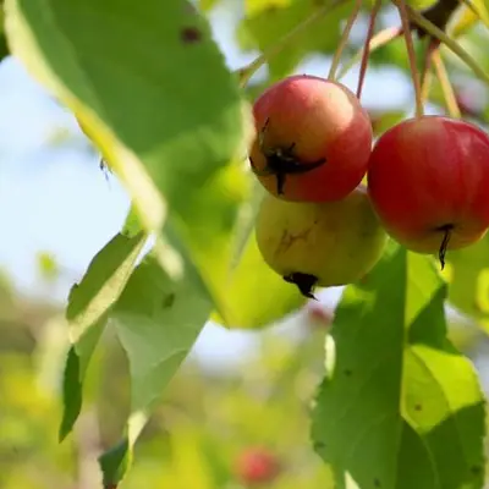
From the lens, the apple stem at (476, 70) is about 11 inches away.
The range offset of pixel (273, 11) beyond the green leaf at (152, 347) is 5 inches.
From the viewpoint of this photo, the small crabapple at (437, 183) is 10 inches away.
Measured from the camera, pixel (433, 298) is 13 inches away.
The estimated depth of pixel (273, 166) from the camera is 10 inches.
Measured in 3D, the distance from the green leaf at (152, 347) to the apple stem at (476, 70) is 3 inches.
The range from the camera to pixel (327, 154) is 10 inches.
